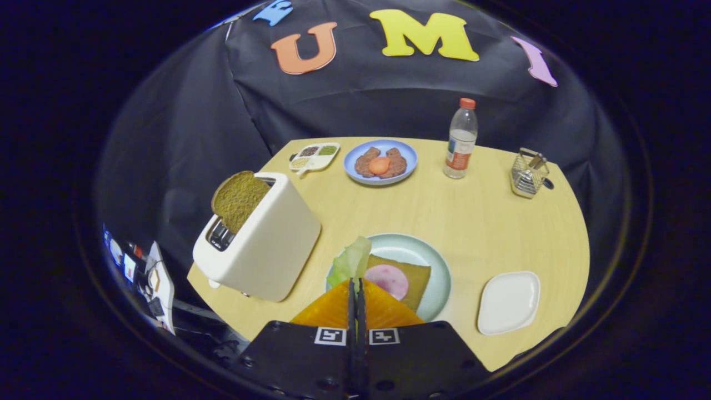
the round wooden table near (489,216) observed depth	31.7 cm
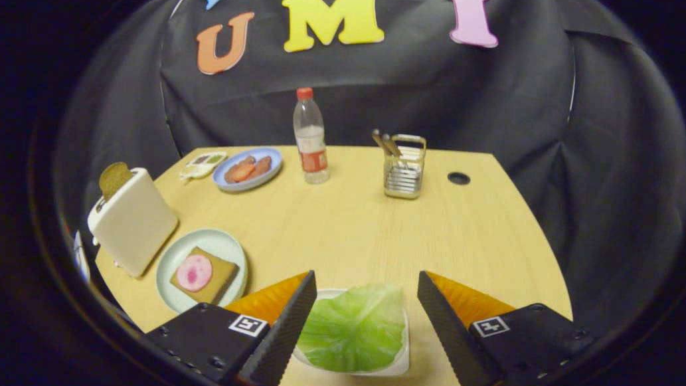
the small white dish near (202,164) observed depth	60.6 cm
